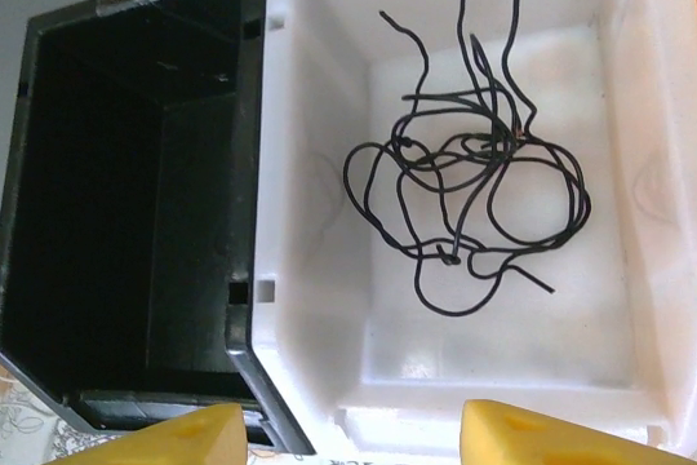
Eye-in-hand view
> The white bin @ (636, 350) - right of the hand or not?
yes
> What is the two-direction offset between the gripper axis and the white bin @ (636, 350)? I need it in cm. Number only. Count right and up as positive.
(10, -4)
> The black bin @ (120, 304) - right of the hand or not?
no
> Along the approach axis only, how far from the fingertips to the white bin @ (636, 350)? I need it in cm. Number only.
7
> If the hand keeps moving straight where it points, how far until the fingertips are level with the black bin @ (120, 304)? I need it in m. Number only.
0.14
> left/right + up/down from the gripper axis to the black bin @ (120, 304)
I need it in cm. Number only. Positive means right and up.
(-11, -6)
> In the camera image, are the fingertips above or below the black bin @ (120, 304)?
below
